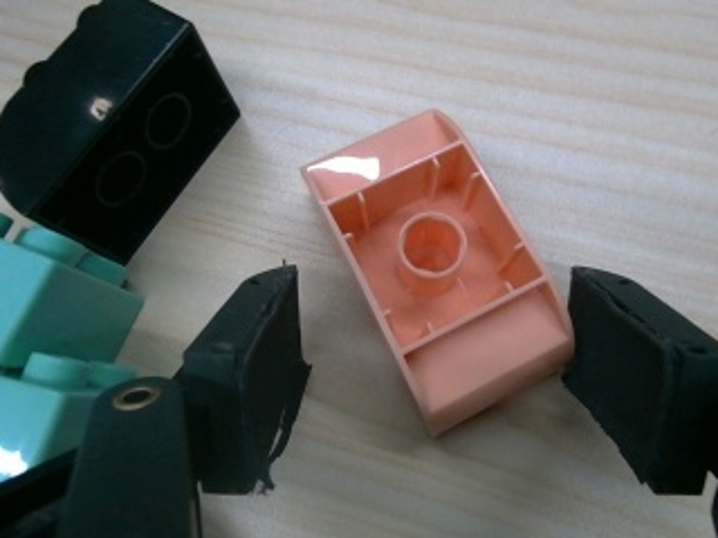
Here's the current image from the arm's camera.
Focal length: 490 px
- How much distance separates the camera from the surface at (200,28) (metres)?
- 0.136m
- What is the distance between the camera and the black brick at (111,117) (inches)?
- 3.7in
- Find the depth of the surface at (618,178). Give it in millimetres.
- 115mm
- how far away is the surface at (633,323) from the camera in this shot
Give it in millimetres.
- 68mm
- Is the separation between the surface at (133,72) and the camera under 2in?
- no
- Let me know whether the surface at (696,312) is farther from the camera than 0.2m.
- no
